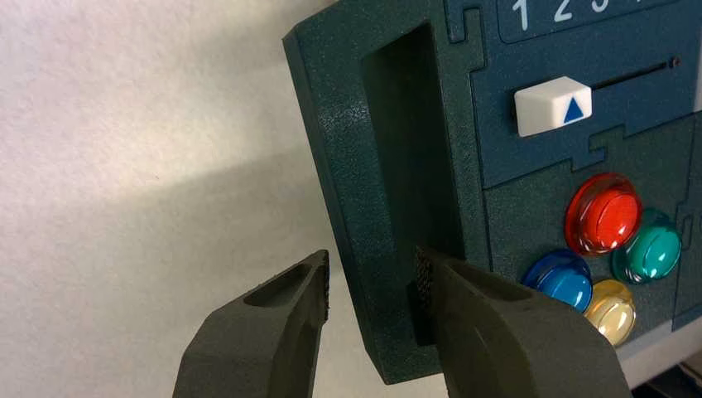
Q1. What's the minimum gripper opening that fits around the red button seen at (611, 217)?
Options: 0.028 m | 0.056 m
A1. 0.028 m

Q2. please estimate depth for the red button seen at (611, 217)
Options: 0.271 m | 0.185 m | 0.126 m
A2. 0.126 m

